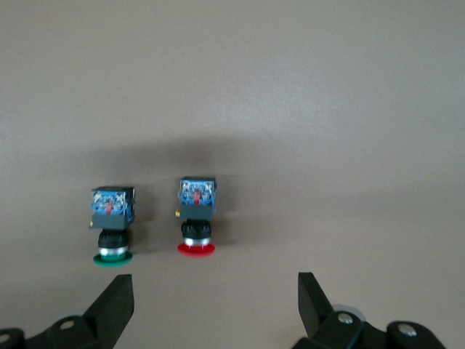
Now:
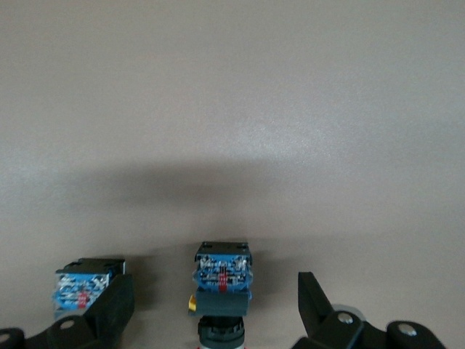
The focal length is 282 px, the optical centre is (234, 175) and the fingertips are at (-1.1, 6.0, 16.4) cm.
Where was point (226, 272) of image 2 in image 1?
[198, 191]
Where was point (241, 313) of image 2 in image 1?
[207, 217]
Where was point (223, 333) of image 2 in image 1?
[196, 229]
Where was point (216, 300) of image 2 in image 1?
[192, 210]
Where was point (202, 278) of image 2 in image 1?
[184, 195]
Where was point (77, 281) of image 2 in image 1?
[105, 196]
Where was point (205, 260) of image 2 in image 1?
[186, 184]
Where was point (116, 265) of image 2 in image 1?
[129, 189]
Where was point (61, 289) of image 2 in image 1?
[95, 200]
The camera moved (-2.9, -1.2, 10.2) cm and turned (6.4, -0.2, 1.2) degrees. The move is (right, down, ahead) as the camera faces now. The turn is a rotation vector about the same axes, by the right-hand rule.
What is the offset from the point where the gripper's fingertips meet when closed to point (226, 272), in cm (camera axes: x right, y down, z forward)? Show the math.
In image 1: (198, 191)
Lens distortion: small
With the camera's turn undone = (198, 191) rotated by (-6.4, 0.2, -1.2) degrees = (199, 224)
Disparity in y = 224 - 272 = -48 px
Pixels from centre = 224 - 175 = 49 px
Depth = (focal length * move down - pixels from centre * move ahead) / disparity = (282 * (-1.2) - 49 * 10.2) / (-48) = (-338.4 - 499.8) / (-48) = -838.2 / (-48) = 17.5 cm
Right of the camera = (x - centre x) * depth / focal length = (226 - 234) * 17.5 / 282 = -0.5 cm
Down from the camera = (y - centre y) * depth / focal length = (272 - 175) * 17.5 / 282 = 6.0 cm
Offset = (right, down, depth) - fingertips = (-0.5, 6.0, 17.5) - (-1.1, 6.0, 16.4) = (0.6, 0.0, 1.1) cm
Between the fingers? maybe
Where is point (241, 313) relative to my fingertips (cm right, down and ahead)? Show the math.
In image 1: (207, 217)
Lens distortion: small
With the camera's turn undone = (207, 217) rotated by (-6.4, 0.2, -1.2) degrees = (209, 250)
Disparity in y = 250 - 313 = -63 px
Pixels from centre = 250 - 175 = 75 px
Depth = (focal length * move down - pixels from centre * move ahead) / disparity = (282 * (-1.2) - 75 * 10.2) / (-63) = (-338.4 - 765) / (-63) = -1103.4 / (-63) = 17.5 cm
Right of the camera = (x - centre x) * depth / focal length = (241 - 234) * 17.5 / 282 = 0.4 cm
Down from the camera = (y - centre y) * depth / focal length = (313 - 175) * 17.5 / 282 = 8.6 cm
Offset = (right, down, depth) - fingertips = (0.4, 8.6, 17.5) - (-1.1, 6.0, 16.4) = (1.5, 2.6, 1.1) cm
Between the fingers? no
